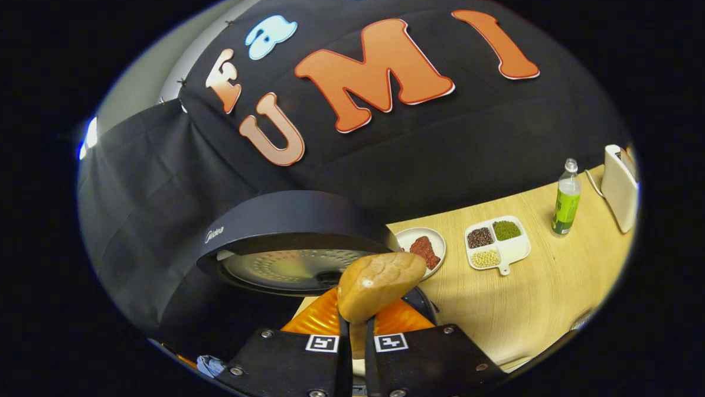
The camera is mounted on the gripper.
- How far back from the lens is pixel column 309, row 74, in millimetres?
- 434 millimetres.
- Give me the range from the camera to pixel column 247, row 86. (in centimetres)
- 49 centimetres.
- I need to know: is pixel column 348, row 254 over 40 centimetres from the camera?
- No.
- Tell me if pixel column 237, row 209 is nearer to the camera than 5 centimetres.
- No.
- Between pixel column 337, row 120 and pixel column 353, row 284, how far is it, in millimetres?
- 536 millimetres.
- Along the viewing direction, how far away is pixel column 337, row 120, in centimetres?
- 52 centimetres.
